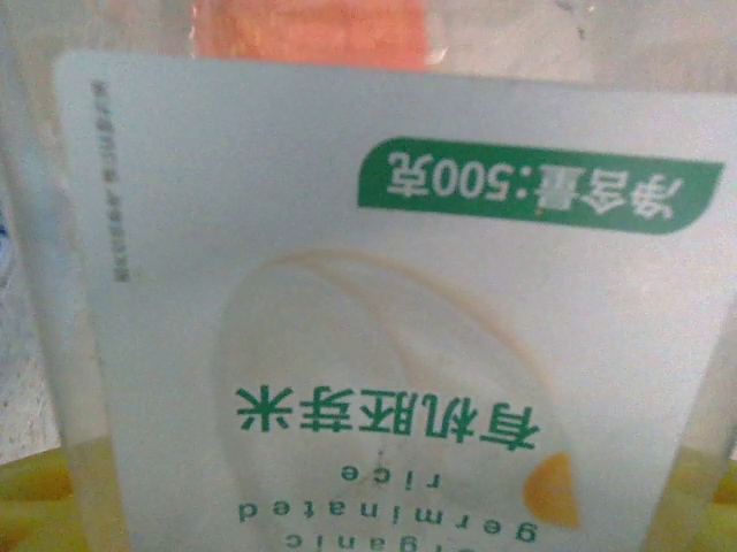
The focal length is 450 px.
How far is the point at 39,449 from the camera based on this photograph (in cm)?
20.1

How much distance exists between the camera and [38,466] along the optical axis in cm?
6.7

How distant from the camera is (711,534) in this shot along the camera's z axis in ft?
0.19

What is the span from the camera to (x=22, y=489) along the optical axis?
61 millimetres

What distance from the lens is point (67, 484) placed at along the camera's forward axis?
0.06 m
